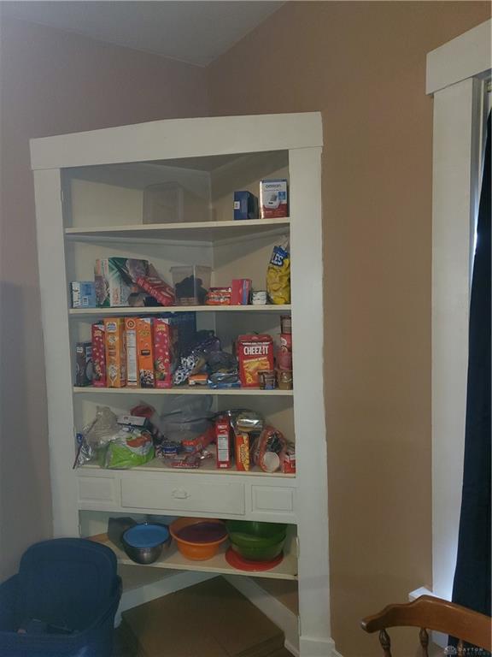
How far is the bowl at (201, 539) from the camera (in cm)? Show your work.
Endpoints: (171, 536), (227, 536)
Physical size ≈ 27.2 cm
Size in pixels = 227 − 171 = 56 px
Focal length ≈ 490 px
Distance = focal length × physical size ÷ size in pixels = 490 × 27.2 ÷ 56 = 238.0 cm
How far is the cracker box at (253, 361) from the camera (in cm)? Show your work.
Endpoints: (255, 334), (255, 387)
Physical size ≈ 24.1 cm
Size in pixels = 387 − 334 = 53 px
Distance = focal length × physical size ÷ size in pixels = 490 × 24.1 ÷ 53 = 222.8 cm
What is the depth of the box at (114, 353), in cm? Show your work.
Endpoints: (114, 317), (117, 388)
Physical size ≈ 34.5 cm
Size in pixels = √((117 − 114)² + (388 − 317)²) = 71 px
Distance = focal length × physical size ÷ size in pixels = 490 × 34.5 ÷ 71 = 238.1 cm
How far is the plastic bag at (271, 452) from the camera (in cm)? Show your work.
Endpoints: (269, 425), (269, 472)
Physical size ≈ 20.5 cm
Size in pixels = 472 − 425 = 47 px
Distance = focal length × physical size ÷ size in pixels = 490 × 20.5 ÷ 47 = 213.7 cm
